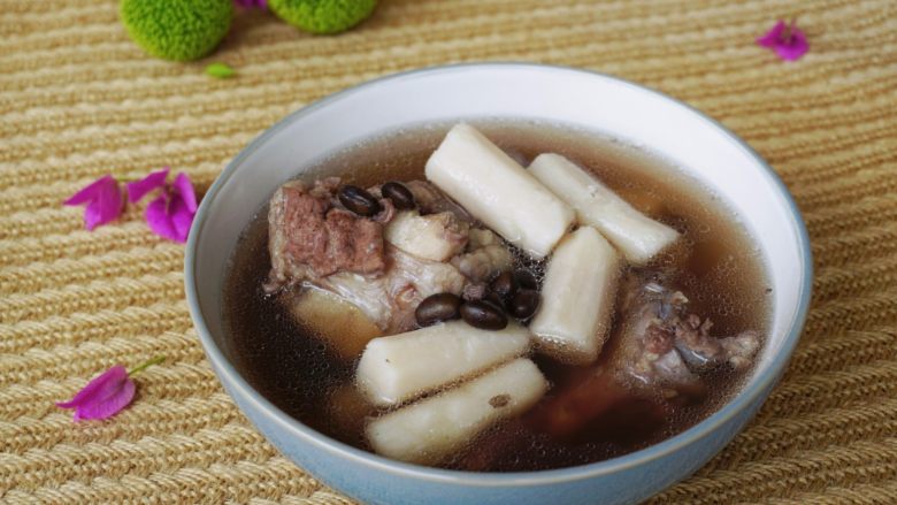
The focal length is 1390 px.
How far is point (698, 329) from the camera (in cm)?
38.0
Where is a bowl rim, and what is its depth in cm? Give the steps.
Location: (460, 475)
Edge pixels: (189, 300), (800, 323)
Apparent size = √((800 − 189)² + (323 − 300)²) = 611 px
Actual size ≈ 14.7 cm
Distance = focal length × actual size ÷ apparent size = 1390 × 14.7 ÷ 611 = 33.4 cm
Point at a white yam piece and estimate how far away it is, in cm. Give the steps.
Location: (457, 414)
Edge pixels: (374, 449), (544, 377)
Apparent size = √((544 − 374)² + (449 − 377)²) = 185 px
Actual size ≈ 4.8 cm
Distance = focal length × actual size ÷ apparent size = 1390 × 4.8 ÷ 185 = 36.1 cm
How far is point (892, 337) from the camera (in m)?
0.420
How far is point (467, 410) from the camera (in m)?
0.367
